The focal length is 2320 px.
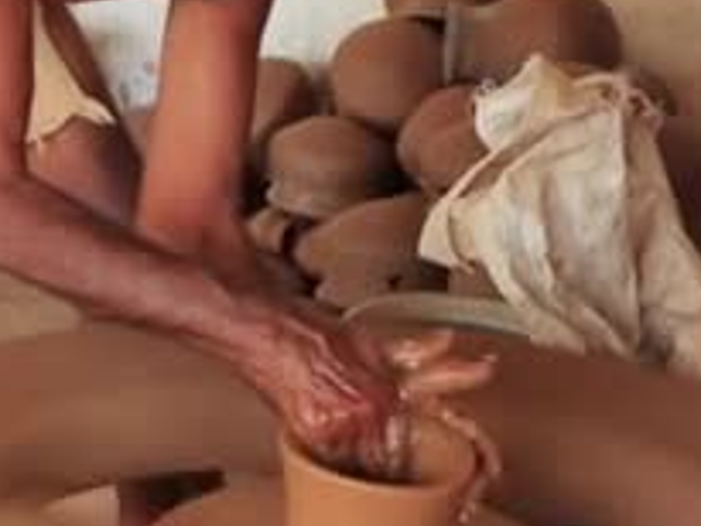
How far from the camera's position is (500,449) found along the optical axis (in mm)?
2342

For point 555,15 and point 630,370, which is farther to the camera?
point 555,15

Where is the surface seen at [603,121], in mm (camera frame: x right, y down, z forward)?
(371, -210, 3478)

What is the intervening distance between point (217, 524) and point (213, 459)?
0.87 ft

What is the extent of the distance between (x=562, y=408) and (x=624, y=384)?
0.36ft

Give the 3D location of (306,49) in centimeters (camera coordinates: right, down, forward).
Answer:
(-10, -47, 508)

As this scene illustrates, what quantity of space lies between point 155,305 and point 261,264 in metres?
0.56

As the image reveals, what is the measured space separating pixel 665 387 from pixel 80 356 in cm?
61

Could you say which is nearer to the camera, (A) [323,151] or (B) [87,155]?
(B) [87,155]

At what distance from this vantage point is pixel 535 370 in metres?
2.48

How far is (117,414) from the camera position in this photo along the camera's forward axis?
2.33 m

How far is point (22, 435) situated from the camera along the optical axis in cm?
225

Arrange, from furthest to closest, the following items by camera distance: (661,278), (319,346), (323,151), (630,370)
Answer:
(323,151) → (661,278) → (630,370) → (319,346)

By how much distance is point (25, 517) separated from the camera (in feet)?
7.10

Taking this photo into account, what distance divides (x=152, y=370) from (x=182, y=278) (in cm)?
32

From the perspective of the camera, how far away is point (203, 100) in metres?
2.64

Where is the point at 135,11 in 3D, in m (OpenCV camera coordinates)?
(-0.49, -0.58, 5.28)

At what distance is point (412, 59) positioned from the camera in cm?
439

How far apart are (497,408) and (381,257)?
171 cm

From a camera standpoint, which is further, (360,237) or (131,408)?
(360,237)

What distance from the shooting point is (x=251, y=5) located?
8.63 feet

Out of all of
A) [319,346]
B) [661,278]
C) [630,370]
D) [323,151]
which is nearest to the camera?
[319,346]

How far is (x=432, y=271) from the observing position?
4046 mm
